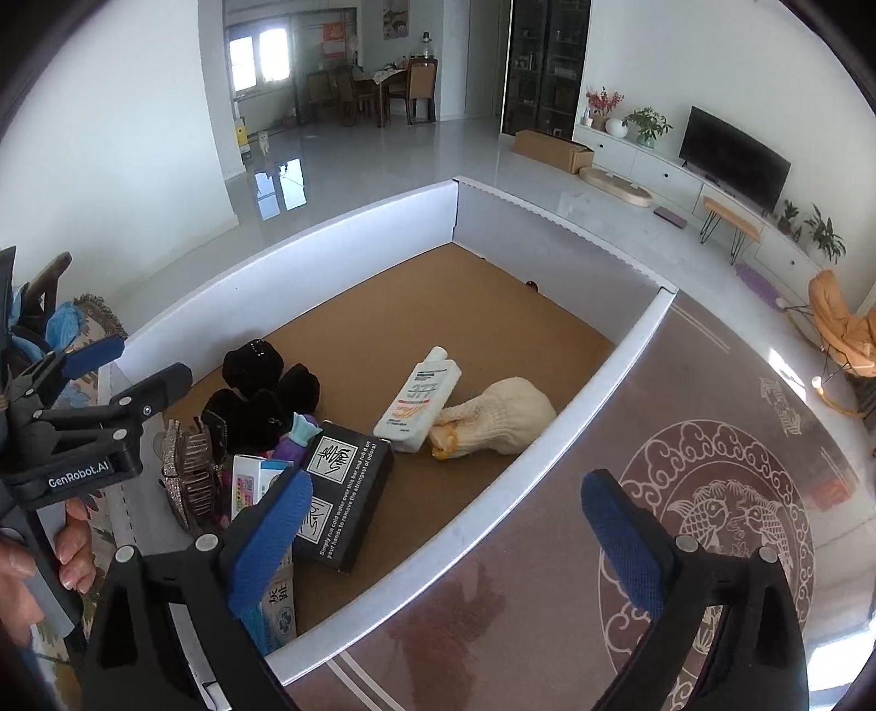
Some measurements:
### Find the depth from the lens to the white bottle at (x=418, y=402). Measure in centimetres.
Around 26.7 centimetres

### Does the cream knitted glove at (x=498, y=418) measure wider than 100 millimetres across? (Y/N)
N

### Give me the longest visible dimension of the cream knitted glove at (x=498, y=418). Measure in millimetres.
Around 97 millimetres

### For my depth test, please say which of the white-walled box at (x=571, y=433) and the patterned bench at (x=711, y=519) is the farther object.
The patterned bench

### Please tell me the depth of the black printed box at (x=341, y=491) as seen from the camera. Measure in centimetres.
Around 21.3 centimetres

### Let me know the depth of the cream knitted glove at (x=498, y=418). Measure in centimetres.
Around 24.4 centimetres

